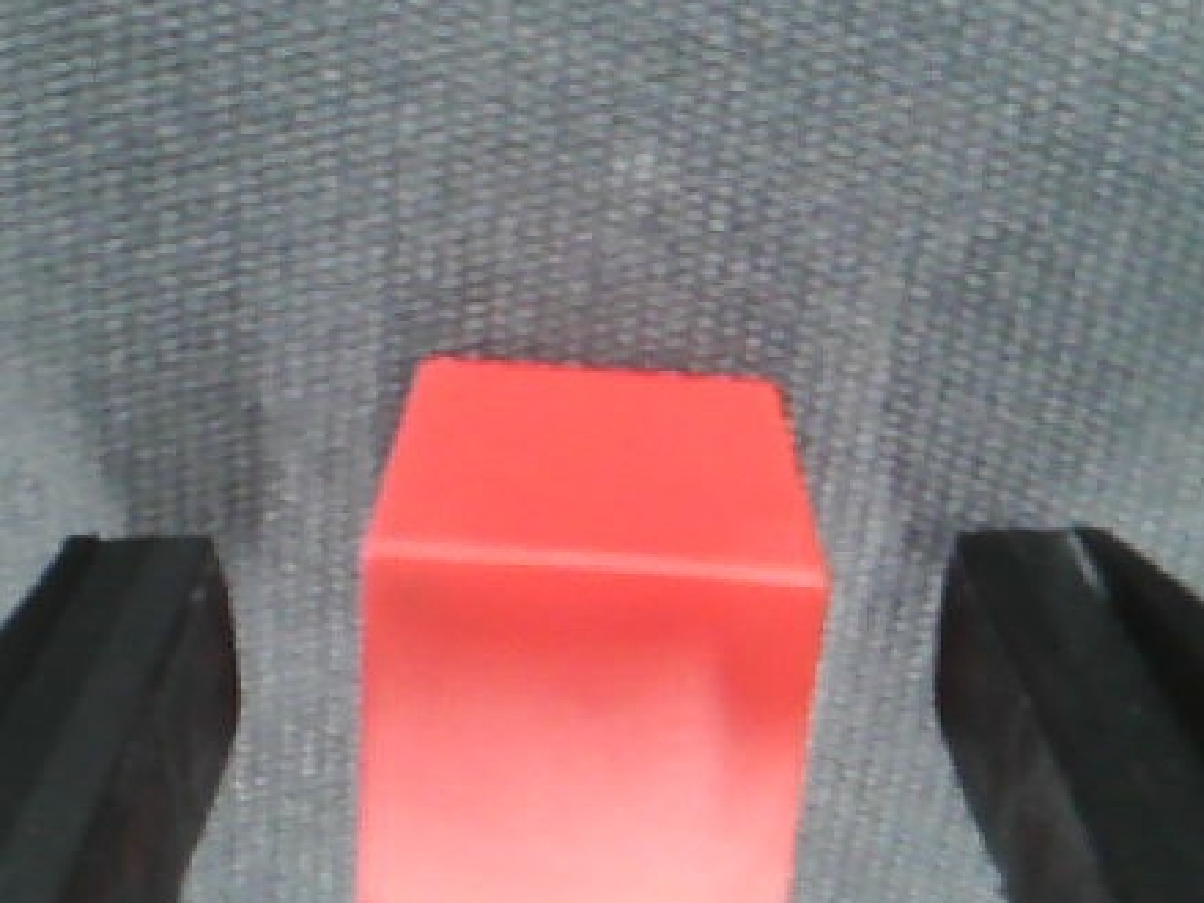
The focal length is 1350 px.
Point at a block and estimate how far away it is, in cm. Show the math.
Location: (596, 646)
Edges: (360, 636), (817, 667)
Span in pixels = √((817 − 360)² + (667 − 636)²) = 458 px
Actual span ≈ 3.2 cm
Depth = focal length × actual span / span in pixels = 1350 × 3.2 / 458 = 9.4 cm
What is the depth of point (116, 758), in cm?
8.5
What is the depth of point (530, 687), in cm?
9.5
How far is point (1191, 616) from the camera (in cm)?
9.4
